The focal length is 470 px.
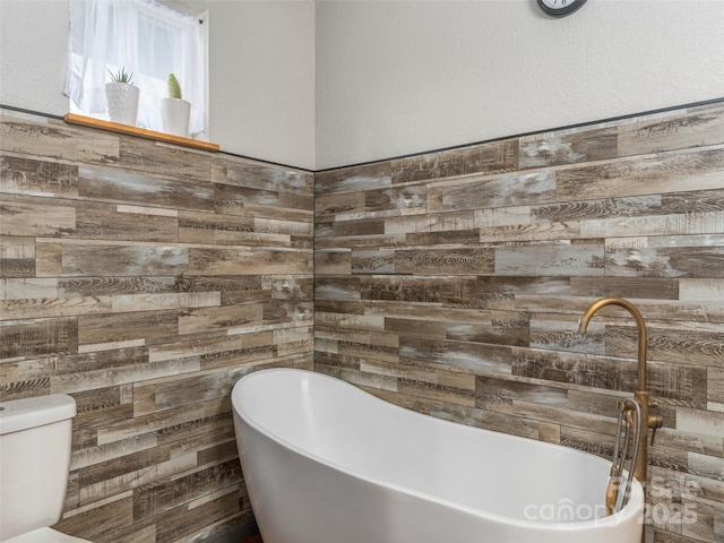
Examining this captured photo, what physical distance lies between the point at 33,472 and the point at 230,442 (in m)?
0.97

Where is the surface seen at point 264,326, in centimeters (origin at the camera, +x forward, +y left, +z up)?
(250, 52, -29)

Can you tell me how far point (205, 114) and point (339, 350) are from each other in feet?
4.61

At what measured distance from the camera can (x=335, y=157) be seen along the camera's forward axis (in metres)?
2.71

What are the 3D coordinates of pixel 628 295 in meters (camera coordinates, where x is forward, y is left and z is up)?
(1.74, -0.98, -0.09)

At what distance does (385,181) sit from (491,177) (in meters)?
0.59

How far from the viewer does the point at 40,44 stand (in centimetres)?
174

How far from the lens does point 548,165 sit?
75.7 inches

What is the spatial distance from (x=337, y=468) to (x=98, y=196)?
4.53 ft

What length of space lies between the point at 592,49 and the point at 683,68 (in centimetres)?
33

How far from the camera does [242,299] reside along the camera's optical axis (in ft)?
7.87

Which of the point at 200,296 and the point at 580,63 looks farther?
the point at 200,296

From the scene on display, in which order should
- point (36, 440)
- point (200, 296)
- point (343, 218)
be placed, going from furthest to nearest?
point (343, 218) → point (200, 296) → point (36, 440)

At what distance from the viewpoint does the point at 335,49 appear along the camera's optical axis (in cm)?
271

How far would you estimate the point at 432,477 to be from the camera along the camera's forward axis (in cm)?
205

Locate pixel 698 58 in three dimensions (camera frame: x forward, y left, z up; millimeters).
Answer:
(1616, -1149, 728)

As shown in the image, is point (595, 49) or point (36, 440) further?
point (595, 49)

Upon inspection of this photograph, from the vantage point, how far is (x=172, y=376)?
211 centimetres

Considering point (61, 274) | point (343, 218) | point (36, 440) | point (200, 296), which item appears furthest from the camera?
point (343, 218)

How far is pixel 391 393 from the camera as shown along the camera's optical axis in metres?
2.43

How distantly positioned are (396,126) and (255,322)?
1251 mm

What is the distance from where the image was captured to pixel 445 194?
2225 mm

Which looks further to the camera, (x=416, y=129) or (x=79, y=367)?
(x=416, y=129)
